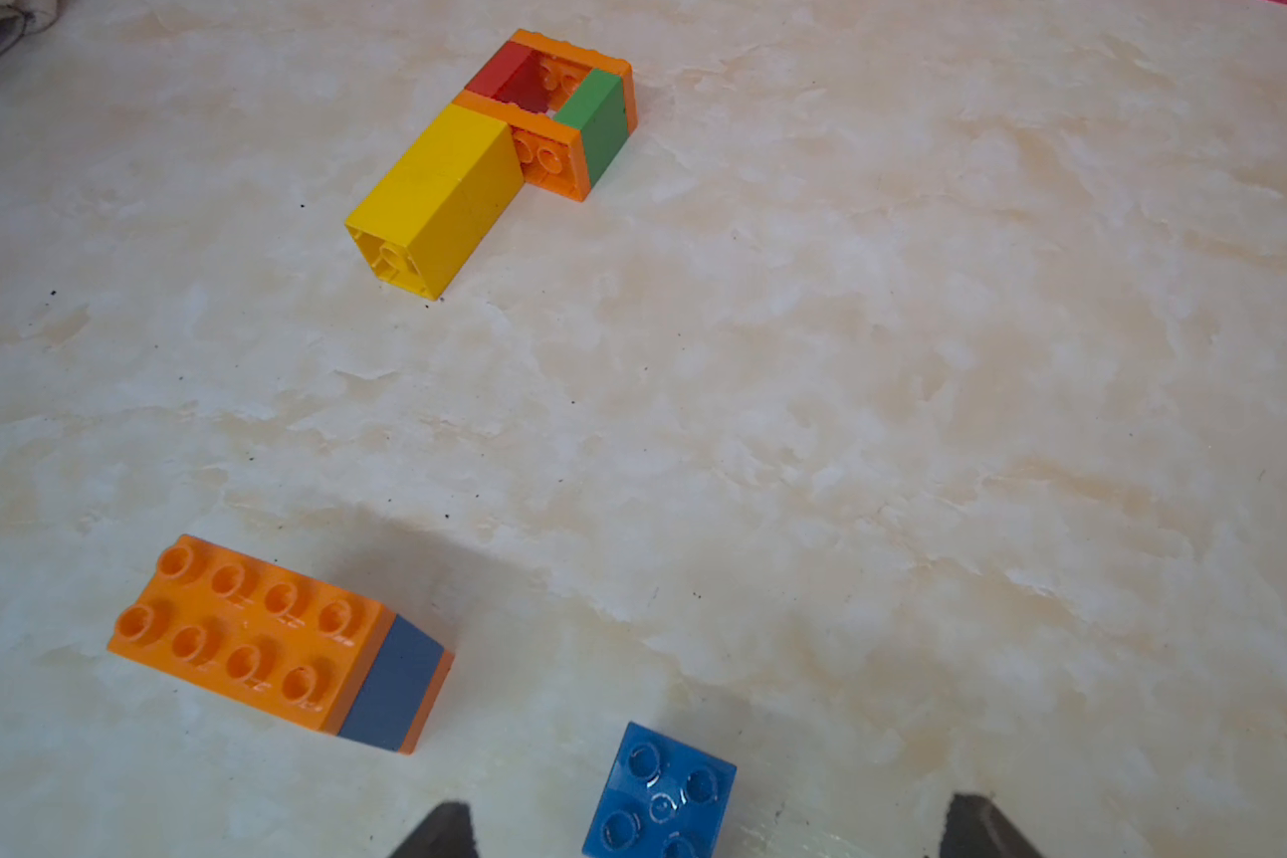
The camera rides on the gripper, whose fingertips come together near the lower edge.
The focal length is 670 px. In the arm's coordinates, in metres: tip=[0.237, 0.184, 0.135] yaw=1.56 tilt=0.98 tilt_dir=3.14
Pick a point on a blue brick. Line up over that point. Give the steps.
Blue brick: pixel (661, 811)
Going straight down, the gripper lands at: (709, 855)
Error right in the picture ≈ -0.012 m
Error up in the picture ≈ 0.010 m
Picture right, in the arm's axes = (cos(yaw), sin(yaw)) = (cos(1.56), sin(1.56)) = (0.011, 1.000)
Picture up, in the arm's axes = (-sin(yaw), cos(yaw)) = (-1.000, 0.011)
Move = error right * picture right + error up * picture up = -0.012 * (0.011, 1.000) + 0.010 * (-1.000, 0.011) = (-0.010, -0.012) m
Target = tip + move = (0.237, 0.184) + (-0.010, -0.012) = (0.227, 0.172) m
Distance to move = sqrt((-0.010)^2 + (-0.012)^2) = 0.016 m
Lined up before moving (within 0.02 m)? 0.016 < 0.02, so yes
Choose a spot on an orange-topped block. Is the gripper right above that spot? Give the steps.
Orange-topped block: pixel (273, 637)
Going straight down, the gripper lands at: (709, 855)
Error right in the picture ≈ -0.114 m
Error up in the picture ≈ 0.045 m
Picture right, in the arm's axes = (cos(yaw), sin(yaw)) = (cos(1.56), sin(1.56)) = (0.011, 1.000)
Picture up, in the arm's axes = (-sin(yaw), cos(yaw)) = (-1.000, 0.011)
Move = error right * picture right + error up * picture up = -0.114 * (0.011, 1.000) + 0.045 * (-1.000, 0.011) = (-0.046, -0.114) m
Target = tip + move = (0.237, 0.184) + (-0.046, -0.114) = (0.191, 0.070) m
Distance to move = sqrt((-0.046)^2 + (-0.114)^2) = 0.123 m
Lined up (within 0.02 m)? 0.123 >= 0.02, so no
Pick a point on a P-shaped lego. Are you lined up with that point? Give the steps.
P-shaped lego: pixel (497, 154)
Going straight down, the gripper lands at: (709, 855)
Error right in the picture ≈ -0.099 m
Error up in the picture ≈ 0.259 m
Picture right, in the arm's axes = (cos(yaw), sin(yaw)) = (cos(1.56), sin(1.56)) = (0.011, 1.000)
Picture up, in the arm's axes = (-sin(yaw), cos(yaw)) = (-1.000, 0.011)
Move = error right * picture right + error up * picture up = -0.099 * (0.011, 1.000) + 0.259 * (-1.000, 0.011) = (-0.260, -0.096) m
Target = tip + move = (0.237, 0.184) + (-0.260, -0.096) = (-0.023, 0.088) m
Distance to move = sqrt((-0.260)^2 + (-0.096)^2) = 0.277 m
Lined up (within 0.02 m)? 0.277 >= 0.02, so no
